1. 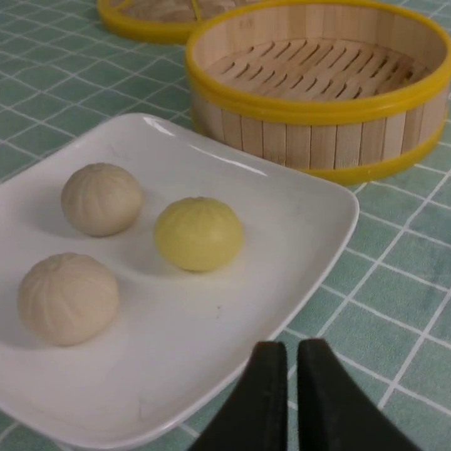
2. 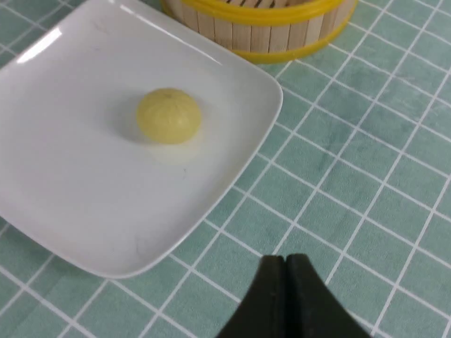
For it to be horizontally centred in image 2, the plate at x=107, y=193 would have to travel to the right.
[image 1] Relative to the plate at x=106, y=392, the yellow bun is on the right in the image.
